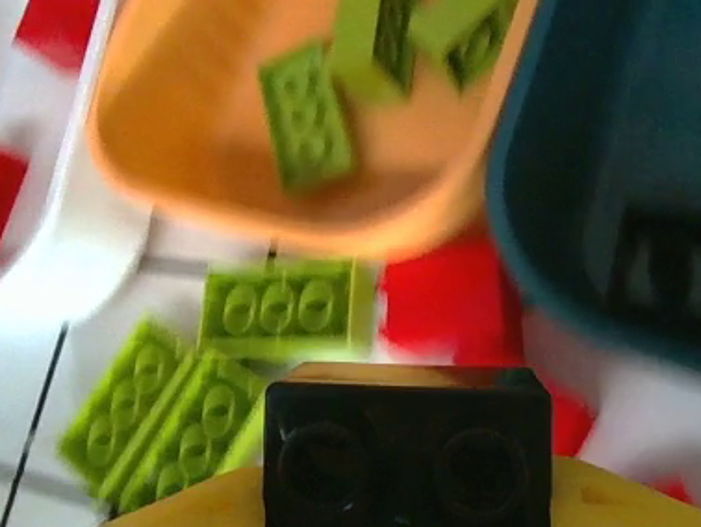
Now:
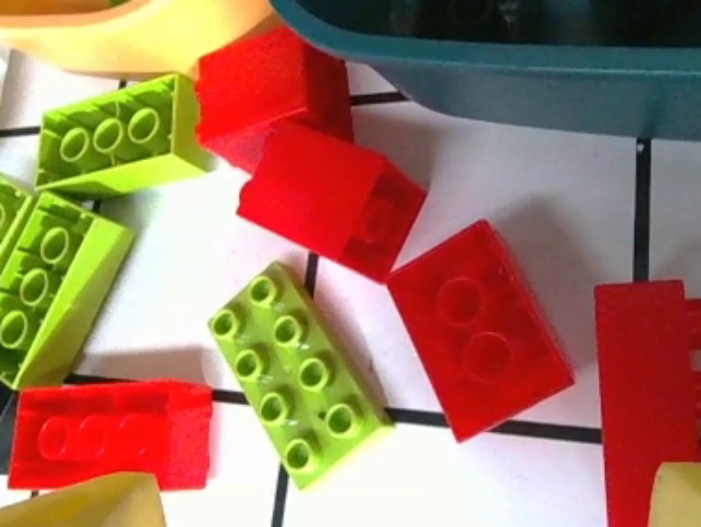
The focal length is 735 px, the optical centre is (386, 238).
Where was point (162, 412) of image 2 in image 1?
out of view
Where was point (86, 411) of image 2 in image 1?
out of view
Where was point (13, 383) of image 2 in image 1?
out of view
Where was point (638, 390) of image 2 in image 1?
out of view
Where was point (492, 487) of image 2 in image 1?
out of view
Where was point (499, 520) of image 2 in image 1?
out of view
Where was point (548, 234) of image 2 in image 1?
out of view
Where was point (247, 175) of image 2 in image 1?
[409, 361]
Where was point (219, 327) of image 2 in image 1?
out of view
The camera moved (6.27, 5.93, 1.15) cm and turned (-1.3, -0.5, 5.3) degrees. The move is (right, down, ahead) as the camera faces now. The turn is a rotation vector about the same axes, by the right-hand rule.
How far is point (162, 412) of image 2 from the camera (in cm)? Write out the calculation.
In image 1: out of view, so can't triangulate
Depth ≈ 21.6 cm
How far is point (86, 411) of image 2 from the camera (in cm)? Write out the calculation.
In image 1: out of view, so can't triangulate
Depth ≈ 22.9 cm
